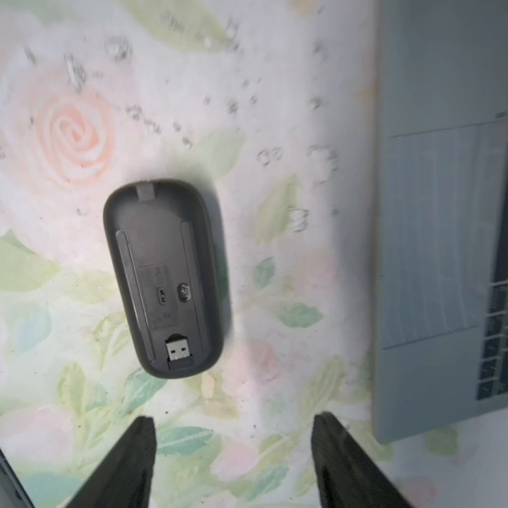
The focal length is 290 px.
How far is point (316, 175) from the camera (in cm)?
17.7
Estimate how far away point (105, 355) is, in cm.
18.7
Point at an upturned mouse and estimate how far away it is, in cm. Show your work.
Location: (168, 245)
Edge pixels: (152, 180), (198, 374)
Size in pixels = √((198 - 152)² + (374 - 180)²) = 199 px
Actual size ≈ 10.9 cm
Distance = focal length × actual size / size in pixels = 290 × 10.9 / 199 = 15.9 cm
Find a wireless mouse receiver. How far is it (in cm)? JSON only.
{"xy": [179, 351], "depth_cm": 16.8}
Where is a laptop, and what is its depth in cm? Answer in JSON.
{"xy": [440, 228], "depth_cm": 19.5}
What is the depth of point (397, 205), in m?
0.187
